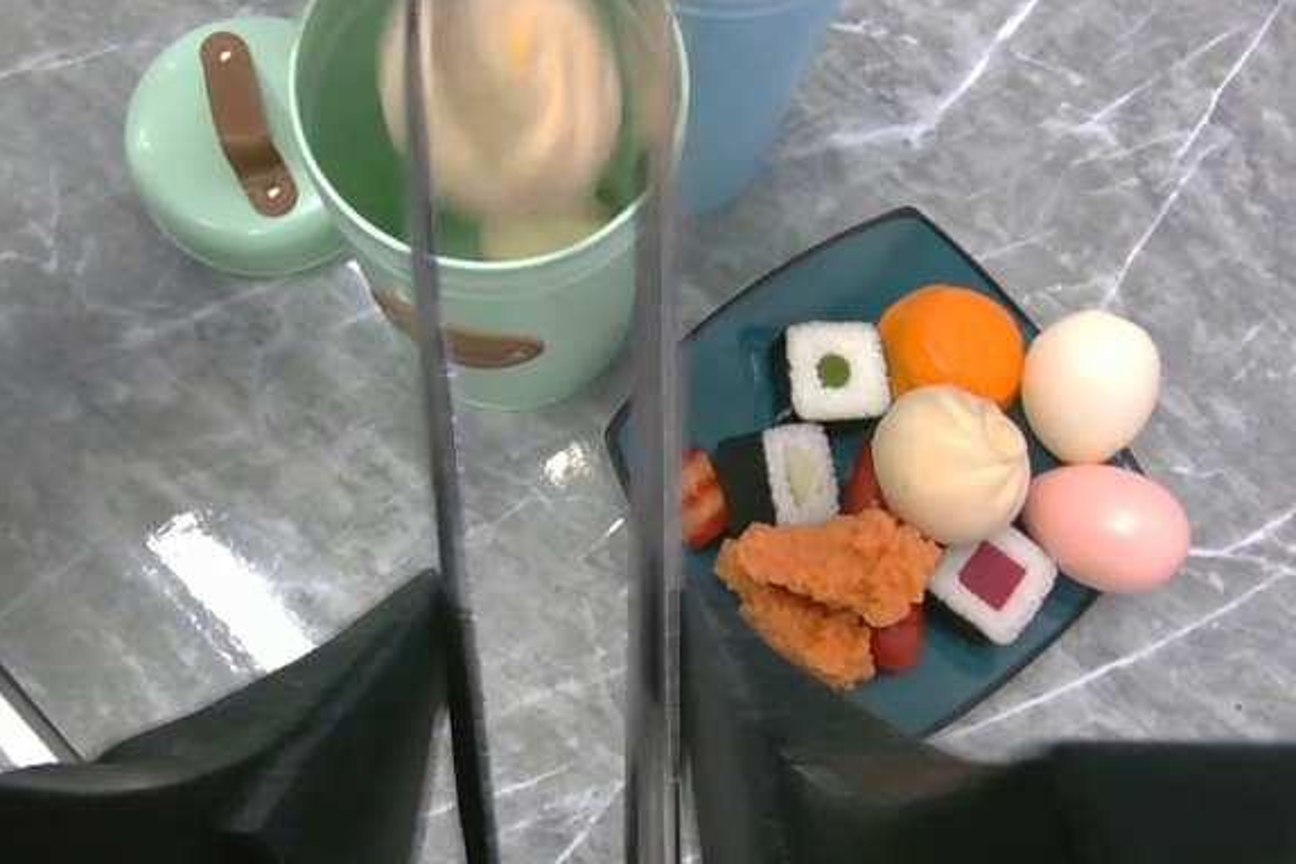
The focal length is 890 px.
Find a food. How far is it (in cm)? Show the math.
Location: (1093, 366)
Endpoints: (1090, 312), (1090, 463)
Apparent span = 463 − 312 = 151 px
Actual span ≈ 5.8 cm
Distance = focal length × actual span ÷ apparent span = 890 × 5.8 ÷ 151 = 34.2 cm
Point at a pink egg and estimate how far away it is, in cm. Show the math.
Location: (1111, 529)
Endpoints: (1106, 465), (1106, 592)
Apparent span = 592 − 465 = 127 px
Actual span ≈ 4.8 cm
Distance = focal length × actual span ÷ apparent span = 890 × 4.8 ÷ 127 = 33.6 cm
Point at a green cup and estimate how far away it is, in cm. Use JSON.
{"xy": [536, 325], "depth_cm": 26.8}
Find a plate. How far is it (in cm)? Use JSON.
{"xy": [852, 276], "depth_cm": 37.0}
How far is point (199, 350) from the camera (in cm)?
37.0
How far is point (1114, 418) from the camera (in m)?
0.333
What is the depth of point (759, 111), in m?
0.324
